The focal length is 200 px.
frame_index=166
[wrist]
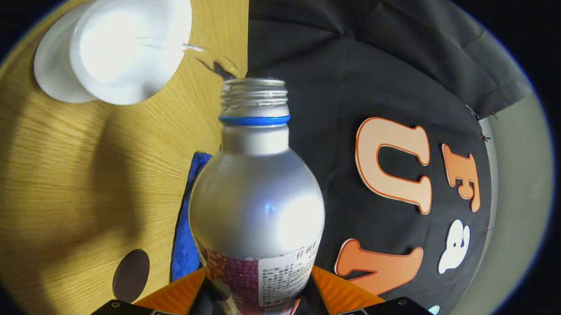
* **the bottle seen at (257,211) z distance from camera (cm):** 6.2
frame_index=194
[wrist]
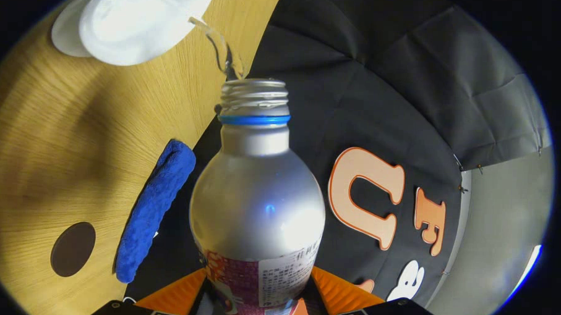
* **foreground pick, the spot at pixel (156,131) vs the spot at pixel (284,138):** spot at pixel (284,138)
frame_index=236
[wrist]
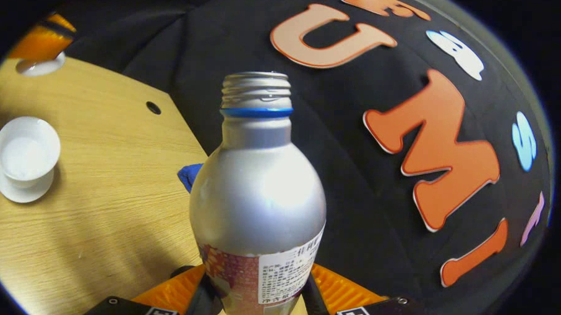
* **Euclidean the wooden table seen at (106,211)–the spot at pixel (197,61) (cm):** 53.9
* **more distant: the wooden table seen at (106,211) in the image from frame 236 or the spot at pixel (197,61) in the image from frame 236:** spot at pixel (197,61) in the image from frame 236
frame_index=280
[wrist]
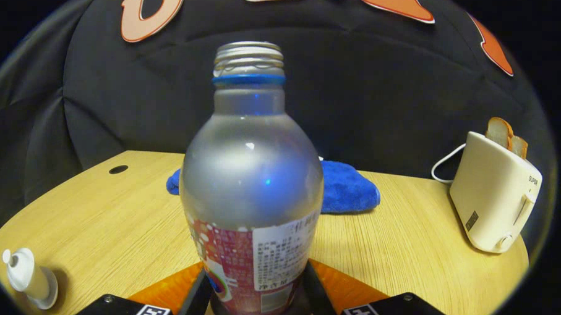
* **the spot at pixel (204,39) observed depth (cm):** 29.0
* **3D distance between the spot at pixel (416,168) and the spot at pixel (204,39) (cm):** 47.9
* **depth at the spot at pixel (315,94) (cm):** 30.4
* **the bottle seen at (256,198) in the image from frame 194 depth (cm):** 6.4
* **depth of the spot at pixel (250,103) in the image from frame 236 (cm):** 7.5
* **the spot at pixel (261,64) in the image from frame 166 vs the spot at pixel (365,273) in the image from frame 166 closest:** spot at pixel (365,273) in the image from frame 166
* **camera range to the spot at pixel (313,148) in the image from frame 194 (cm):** 52.7
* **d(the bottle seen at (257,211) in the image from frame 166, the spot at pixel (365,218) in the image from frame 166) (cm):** 45.7
